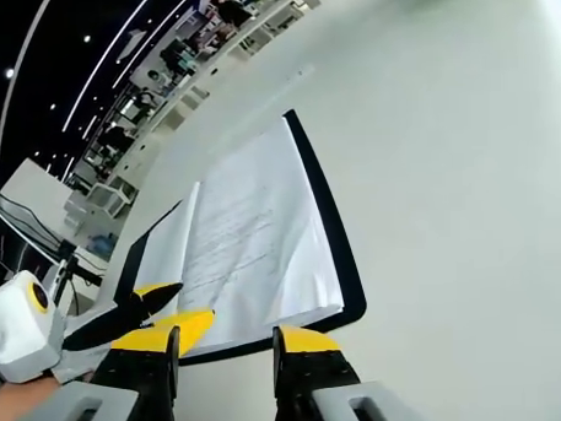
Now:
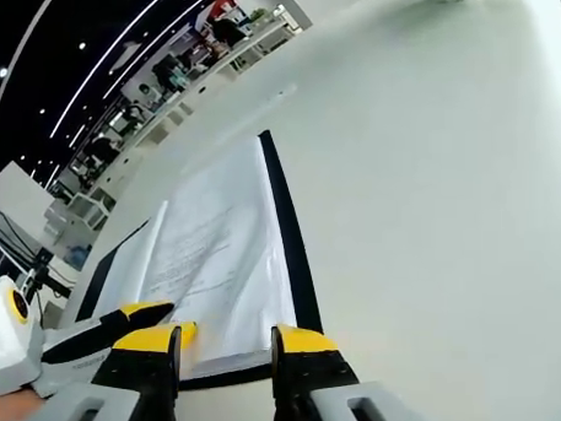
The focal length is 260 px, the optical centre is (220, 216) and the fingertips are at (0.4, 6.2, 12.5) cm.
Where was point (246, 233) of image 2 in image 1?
[284, 207]
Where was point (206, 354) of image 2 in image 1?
[261, 320]
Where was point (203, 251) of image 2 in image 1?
[242, 225]
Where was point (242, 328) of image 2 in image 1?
[297, 291]
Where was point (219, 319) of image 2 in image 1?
[270, 286]
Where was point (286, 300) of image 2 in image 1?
[332, 270]
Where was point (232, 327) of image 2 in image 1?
[284, 292]
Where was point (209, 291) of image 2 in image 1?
[255, 263]
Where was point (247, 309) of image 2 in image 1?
[298, 275]
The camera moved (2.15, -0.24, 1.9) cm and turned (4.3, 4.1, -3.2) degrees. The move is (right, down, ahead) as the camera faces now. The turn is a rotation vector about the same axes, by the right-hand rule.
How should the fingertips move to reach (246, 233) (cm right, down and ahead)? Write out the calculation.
In image 1: (284, 207)
Lens distortion: too large to triangulate
Estimated depth ~ 22.5 cm
Right of the camera = (x - centre x) * depth / focal length = (246 - 220) * 22.5 / 260 = 2.2 cm
Down from the camera = (y - centre y) * depth / focal length = (233 - 216) * 22.5 / 260 = 1.5 cm
Offset = (right, down, depth) - fingertips = (2.2, 1.5, 22.5) - (0.4, 6.2, 12.5) = (1.8, -4.7, 10.0) cm
Between the fingers? no
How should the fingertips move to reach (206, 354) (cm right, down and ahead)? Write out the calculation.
In image 1: (261, 320)
Lens distortion: too large to triangulate
Estimated depth ~ 15.8 cm
Right of the camera ~ -1.0 cm
Down from the camera ~ 9.3 cm
Offset = (right, down, depth) - fingertips = (-1.0, 9.3, 15.8) - (0.4, 6.2, 12.5) = (-1.4, 3.1, 3.3) cm
Between the fingers? no
